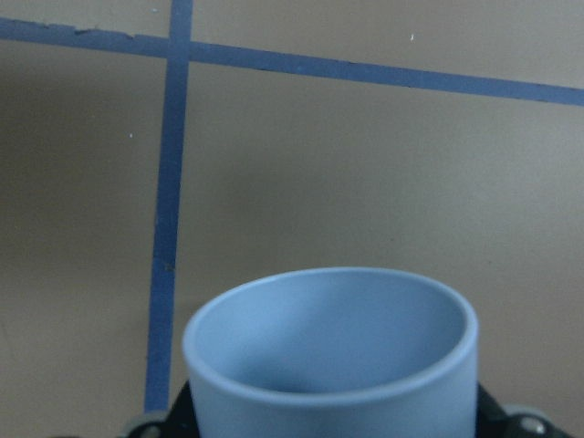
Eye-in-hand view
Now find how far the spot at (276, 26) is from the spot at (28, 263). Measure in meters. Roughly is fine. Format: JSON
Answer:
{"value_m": 0.16}
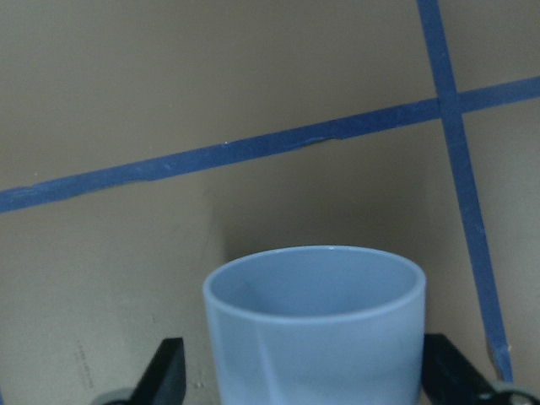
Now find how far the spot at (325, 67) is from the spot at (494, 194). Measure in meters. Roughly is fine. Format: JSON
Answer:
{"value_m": 0.10}
